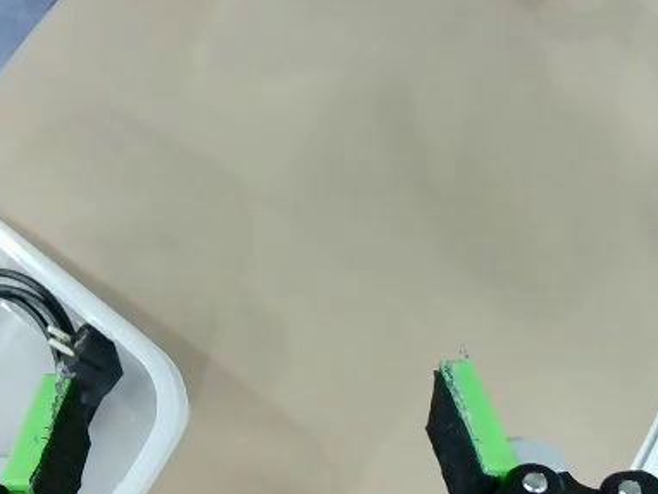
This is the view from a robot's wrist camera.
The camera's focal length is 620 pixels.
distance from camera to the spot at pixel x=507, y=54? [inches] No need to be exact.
19 inches

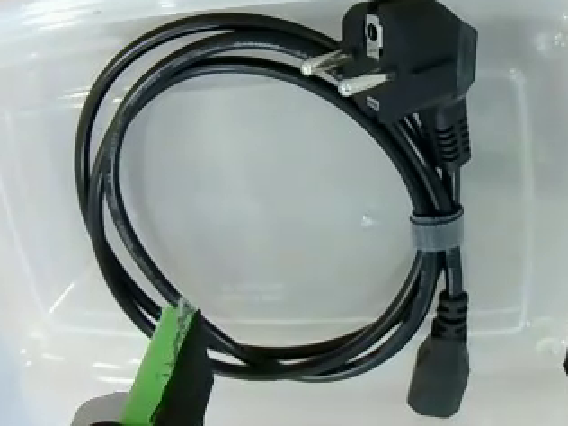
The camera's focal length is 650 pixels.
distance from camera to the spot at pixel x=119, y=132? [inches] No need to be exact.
10 inches

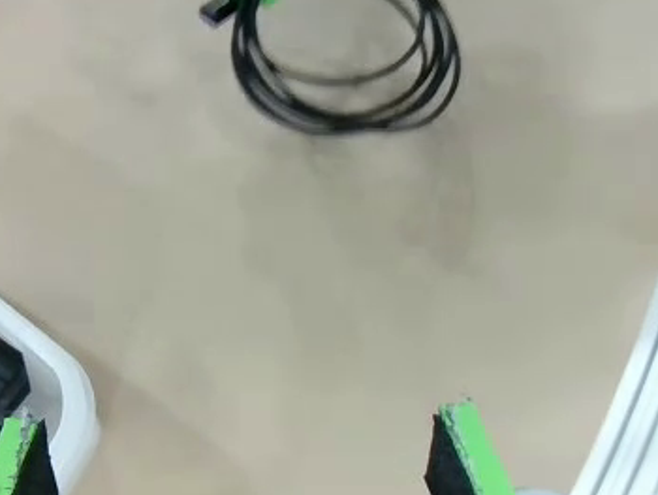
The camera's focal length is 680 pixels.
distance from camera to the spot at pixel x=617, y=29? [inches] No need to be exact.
22 inches

